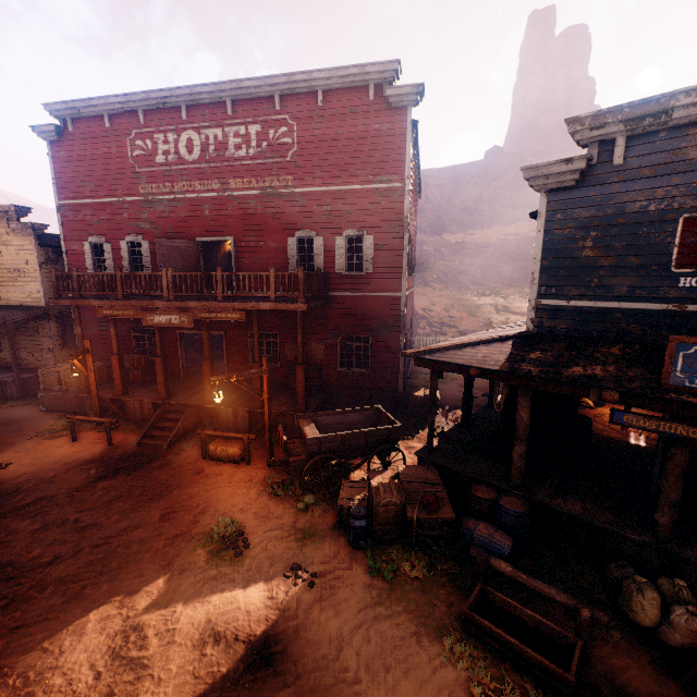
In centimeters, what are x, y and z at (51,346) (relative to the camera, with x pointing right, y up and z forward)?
(-1494, 8, 1755)

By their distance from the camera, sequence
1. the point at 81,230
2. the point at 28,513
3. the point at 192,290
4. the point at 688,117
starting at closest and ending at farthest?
1. the point at 688,117
2. the point at 28,513
3. the point at 192,290
4. the point at 81,230

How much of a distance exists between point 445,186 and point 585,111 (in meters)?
34.7

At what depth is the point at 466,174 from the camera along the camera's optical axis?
6538 cm

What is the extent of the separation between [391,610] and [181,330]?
13.9m

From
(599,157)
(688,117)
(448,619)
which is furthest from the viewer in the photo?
(599,157)

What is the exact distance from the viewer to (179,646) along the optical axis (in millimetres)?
5406

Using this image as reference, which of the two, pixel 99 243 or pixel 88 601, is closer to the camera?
pixel 88 601

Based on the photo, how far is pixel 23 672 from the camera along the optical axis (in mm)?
5039

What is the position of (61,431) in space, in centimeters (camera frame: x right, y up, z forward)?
(-1065, -309, 1293)

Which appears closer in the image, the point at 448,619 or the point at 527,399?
the point at 448,619

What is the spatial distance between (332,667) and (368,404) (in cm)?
1007

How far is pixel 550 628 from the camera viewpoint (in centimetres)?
522

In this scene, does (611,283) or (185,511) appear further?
(185,511)

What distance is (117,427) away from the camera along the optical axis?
43.4 feet

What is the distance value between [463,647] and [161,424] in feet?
36.9

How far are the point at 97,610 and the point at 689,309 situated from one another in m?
12.2

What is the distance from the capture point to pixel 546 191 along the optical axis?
8133 mm

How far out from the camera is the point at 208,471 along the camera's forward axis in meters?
10.3

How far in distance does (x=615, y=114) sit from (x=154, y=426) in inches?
607

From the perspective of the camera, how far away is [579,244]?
7.86 m

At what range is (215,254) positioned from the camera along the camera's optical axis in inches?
712

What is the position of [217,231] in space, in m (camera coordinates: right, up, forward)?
(-5.54, 4.94, 14.70)
